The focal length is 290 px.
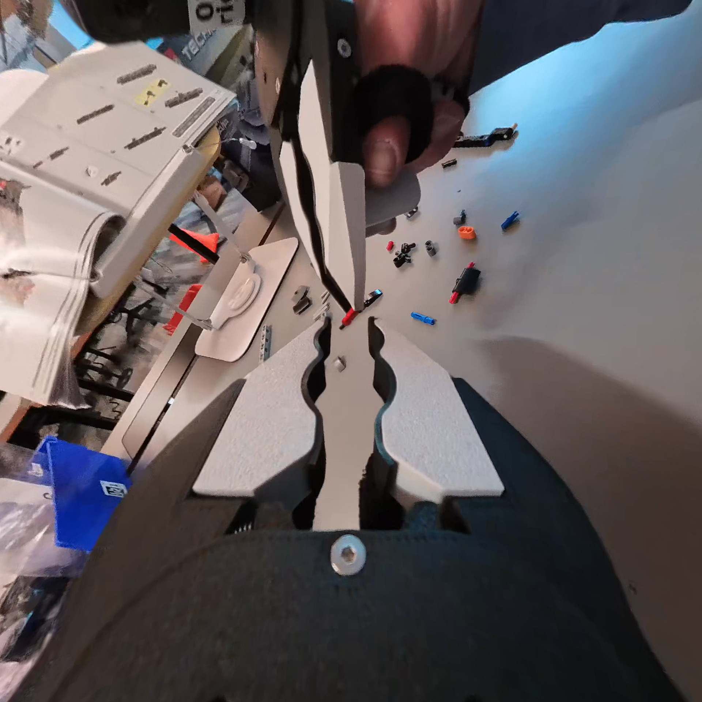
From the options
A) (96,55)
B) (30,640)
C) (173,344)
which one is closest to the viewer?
(30,640)

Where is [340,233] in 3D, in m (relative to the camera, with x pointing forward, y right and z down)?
(0.135, -0.005, -0.054)

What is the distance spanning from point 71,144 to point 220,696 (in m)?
0.529

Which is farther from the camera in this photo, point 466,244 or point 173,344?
point 173,344

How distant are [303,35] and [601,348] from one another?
0.222m

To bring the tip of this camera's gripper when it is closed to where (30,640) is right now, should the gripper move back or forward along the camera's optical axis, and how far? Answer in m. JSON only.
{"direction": "forward", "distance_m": 0.120}

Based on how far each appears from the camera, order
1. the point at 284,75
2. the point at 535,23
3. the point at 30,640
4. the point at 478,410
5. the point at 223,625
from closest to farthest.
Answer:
1. the point at 223,625
2. the point at 478,410
3. the point at 284,75
4. the point at 535,23
5. the point at 30,640

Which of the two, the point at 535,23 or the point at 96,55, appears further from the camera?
the point at 96,55

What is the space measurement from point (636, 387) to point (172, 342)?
686 millimetres

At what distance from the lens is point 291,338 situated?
1.214 feet

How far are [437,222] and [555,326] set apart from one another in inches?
6.71

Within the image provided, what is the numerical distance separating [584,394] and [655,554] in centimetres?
7.7

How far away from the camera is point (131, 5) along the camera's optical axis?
4.81 inches

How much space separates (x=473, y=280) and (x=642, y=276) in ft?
0.333

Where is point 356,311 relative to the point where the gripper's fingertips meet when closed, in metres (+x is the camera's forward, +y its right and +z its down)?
(0.013, 0.003, -0.007)

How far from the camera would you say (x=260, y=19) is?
0.484 ft

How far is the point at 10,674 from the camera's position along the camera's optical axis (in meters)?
0.255

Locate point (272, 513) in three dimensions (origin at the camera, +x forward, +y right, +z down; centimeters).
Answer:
(5.8, -1.5, 3.2)

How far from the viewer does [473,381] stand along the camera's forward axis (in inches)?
8.44

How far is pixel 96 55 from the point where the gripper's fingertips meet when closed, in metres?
0.549

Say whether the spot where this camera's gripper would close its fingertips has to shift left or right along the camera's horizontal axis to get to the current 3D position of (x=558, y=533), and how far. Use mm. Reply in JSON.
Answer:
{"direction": "right", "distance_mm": 39}

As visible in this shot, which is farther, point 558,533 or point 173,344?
point 173,344

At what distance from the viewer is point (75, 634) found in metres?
0.044

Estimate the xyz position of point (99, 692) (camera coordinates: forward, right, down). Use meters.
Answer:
(0.037, -0.031, 0.043)

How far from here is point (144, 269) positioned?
3982mm

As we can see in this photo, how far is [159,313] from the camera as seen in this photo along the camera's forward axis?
3.438 metres

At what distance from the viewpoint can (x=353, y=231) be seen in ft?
0.442
